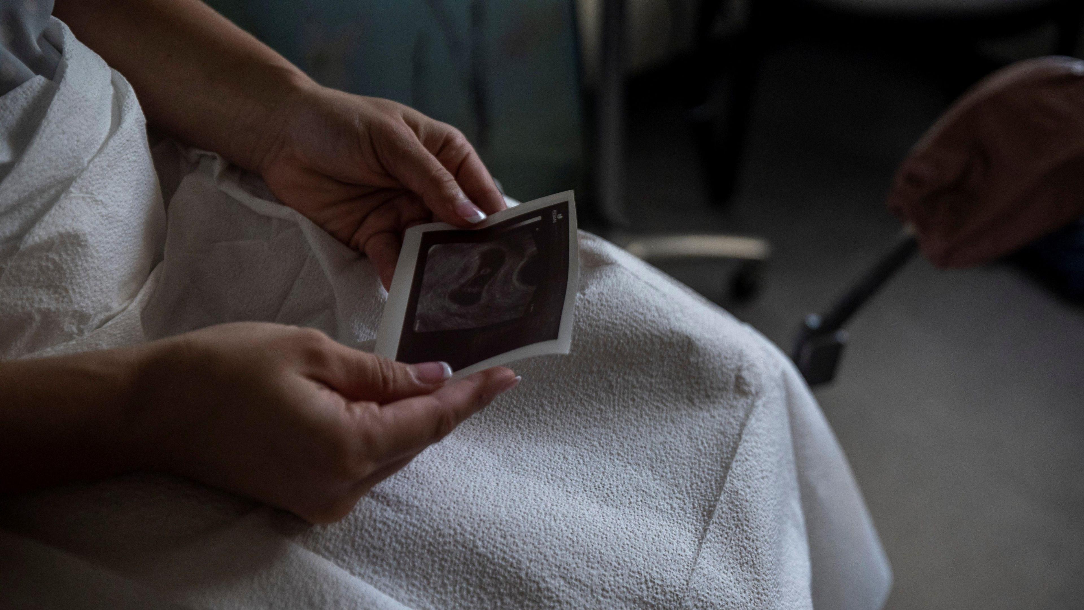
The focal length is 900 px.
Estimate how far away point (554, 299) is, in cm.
37.0
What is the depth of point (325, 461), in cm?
29.7
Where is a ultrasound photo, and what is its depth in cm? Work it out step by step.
Location: (485, 289)
Endpoints: (376, 343), (576, 243)
Apparent size = √((576 - 376)² + (343 - 243)²) = 224 px
True size ≈ 9.5 cm
Depth = focal length × true size / apparent size = 900 × 9.5 / 224 = 38.2 cm
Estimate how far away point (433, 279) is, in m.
0.392
